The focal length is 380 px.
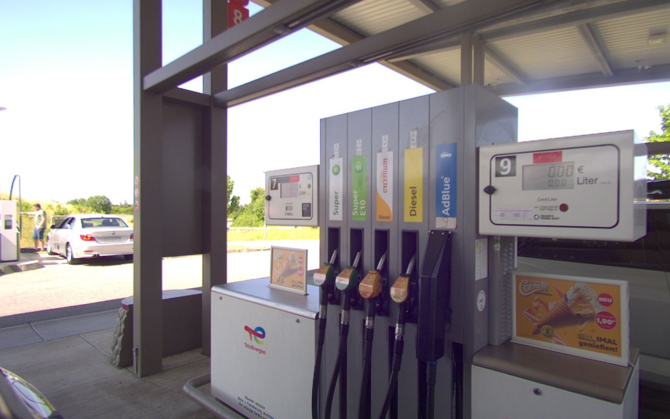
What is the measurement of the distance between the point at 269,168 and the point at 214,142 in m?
1.81

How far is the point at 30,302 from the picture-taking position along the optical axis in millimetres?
6698

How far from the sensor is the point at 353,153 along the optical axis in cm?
205

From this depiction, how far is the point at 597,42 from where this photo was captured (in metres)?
1.37

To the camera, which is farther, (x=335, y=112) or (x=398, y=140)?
(x=335, y=112)

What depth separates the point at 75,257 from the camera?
11.3 m

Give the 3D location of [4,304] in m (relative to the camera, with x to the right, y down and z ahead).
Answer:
(-5.56, 1.56, 6.53)

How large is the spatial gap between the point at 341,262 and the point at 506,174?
1070 centimetres

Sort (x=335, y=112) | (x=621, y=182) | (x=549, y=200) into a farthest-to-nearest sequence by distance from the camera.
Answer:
1. (x=335, y=112)
2. (x=549, y=200)
3. (x=621, y=182)

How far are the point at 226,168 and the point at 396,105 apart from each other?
2.85m

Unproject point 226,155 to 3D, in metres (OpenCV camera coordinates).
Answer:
(-1.16, -0.57, 4.13)

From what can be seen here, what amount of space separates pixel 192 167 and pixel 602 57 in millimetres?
3686

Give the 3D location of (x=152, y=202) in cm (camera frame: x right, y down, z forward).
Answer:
(-169, -6, 358)

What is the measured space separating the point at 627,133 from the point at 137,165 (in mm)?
3620

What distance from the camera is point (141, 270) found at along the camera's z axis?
34.7 ft

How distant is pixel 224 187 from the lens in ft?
13.5

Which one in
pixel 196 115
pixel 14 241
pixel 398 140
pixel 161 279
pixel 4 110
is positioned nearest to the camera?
pixel 398 140

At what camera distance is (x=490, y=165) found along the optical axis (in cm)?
148

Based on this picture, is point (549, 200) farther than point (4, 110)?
No

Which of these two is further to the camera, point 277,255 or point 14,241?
point 277,255

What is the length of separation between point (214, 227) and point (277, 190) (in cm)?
184

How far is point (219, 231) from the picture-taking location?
4.05 metres

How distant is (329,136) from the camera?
1.96 meters
